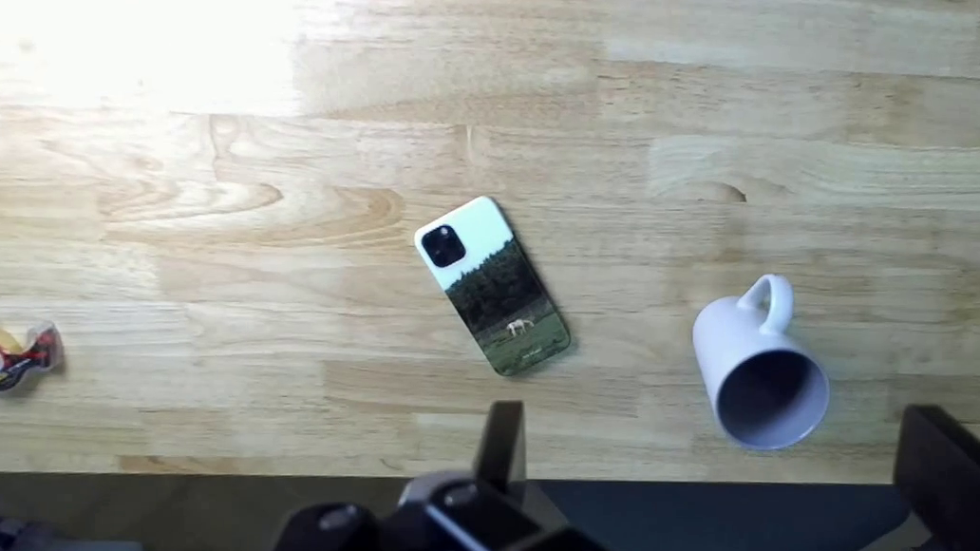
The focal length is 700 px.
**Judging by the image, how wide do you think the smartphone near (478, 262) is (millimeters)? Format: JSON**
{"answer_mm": 73}

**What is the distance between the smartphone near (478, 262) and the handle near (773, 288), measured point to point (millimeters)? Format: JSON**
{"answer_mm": 236}

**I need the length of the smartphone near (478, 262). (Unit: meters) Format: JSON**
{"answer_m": 0.148}

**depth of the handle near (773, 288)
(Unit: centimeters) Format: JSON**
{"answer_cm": 49.9}

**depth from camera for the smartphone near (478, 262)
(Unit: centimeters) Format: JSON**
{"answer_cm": 57.1}

